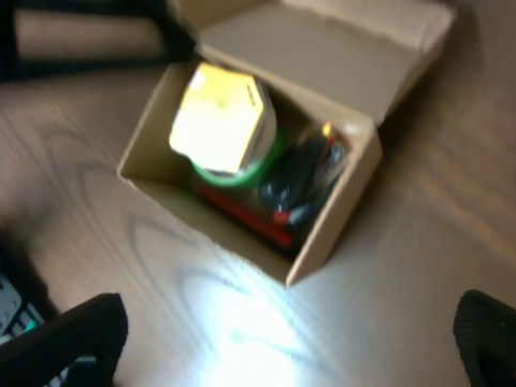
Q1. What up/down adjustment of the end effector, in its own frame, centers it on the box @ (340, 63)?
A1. You need 1.9 in up.

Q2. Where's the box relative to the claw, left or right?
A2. Right.

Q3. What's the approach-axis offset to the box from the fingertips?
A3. It's 9.5 in.

